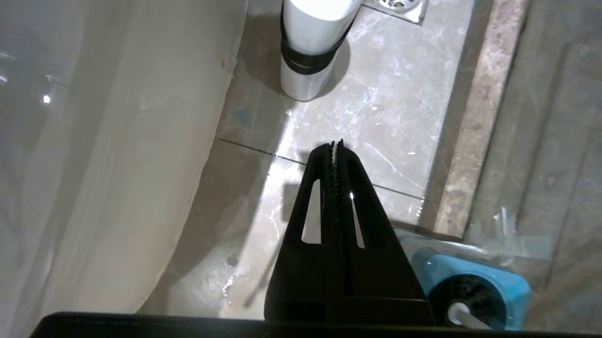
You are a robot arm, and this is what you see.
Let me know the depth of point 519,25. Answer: 42.3 centimetres
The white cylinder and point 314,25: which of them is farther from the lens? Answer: the white cylinder
